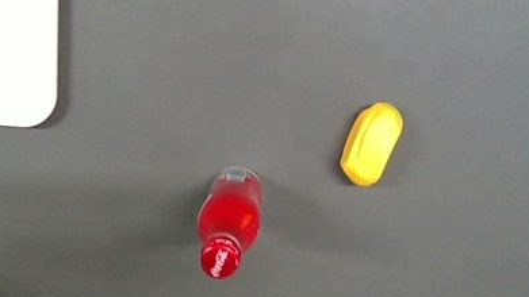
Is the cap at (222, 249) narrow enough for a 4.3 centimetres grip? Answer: yep
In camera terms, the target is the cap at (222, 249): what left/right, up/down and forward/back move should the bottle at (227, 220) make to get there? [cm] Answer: 0.1 left, 1.4 down and 3.7 back
